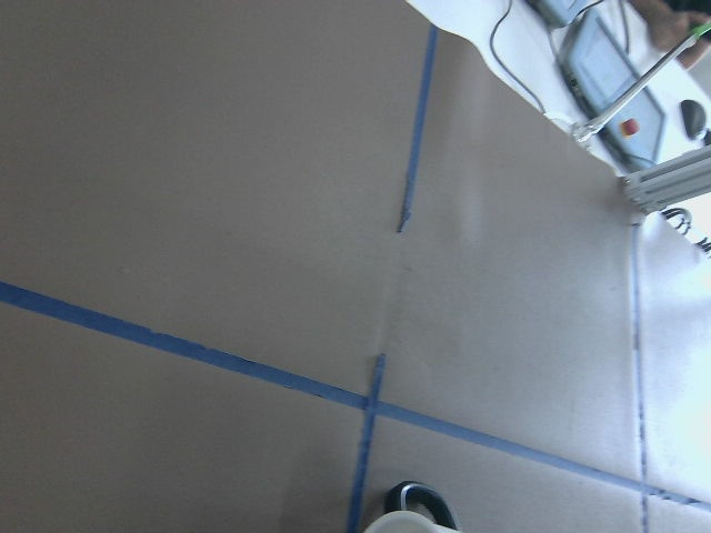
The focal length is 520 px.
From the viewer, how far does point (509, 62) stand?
0.902m

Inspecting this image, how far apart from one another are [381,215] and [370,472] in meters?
0.223

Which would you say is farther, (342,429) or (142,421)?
(342,429)

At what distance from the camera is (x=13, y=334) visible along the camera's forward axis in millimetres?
263

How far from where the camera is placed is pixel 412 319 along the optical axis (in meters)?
0.474

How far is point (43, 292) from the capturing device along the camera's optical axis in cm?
27.7

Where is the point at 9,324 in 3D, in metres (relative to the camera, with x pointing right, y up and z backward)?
(-0.177, -0.029, -0.263)

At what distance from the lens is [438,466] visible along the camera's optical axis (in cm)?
44.5

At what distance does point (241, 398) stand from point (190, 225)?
0.120 meters

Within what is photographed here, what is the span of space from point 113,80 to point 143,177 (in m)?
0.066

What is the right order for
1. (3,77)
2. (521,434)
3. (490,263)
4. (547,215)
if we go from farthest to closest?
1. (547,215)
2. (490,263)
3. (521,434)
4. (3,77)

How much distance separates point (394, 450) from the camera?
419 millimetres

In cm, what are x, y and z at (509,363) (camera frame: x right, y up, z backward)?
(15.7, -9.7, -52.7)

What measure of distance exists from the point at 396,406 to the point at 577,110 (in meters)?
0.846

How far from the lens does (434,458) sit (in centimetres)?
44.6

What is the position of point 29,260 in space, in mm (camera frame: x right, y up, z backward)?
(-175, 4, -276)

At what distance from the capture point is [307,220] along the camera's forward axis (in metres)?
0.417

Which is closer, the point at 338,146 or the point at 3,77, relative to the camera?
the point at 3,77

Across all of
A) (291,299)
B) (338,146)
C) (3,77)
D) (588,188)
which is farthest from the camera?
(588,188)

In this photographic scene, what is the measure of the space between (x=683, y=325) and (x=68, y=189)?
758 millimetres

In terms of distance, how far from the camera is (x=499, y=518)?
1.553ft

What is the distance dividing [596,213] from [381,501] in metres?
0.467

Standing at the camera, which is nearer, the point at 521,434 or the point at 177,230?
the point at 177,230
